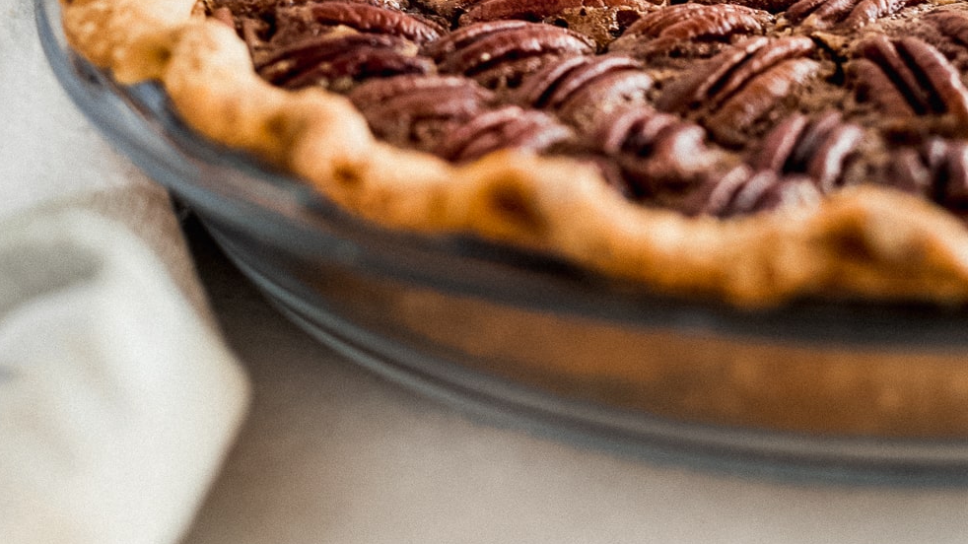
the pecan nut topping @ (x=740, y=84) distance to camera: 15 in
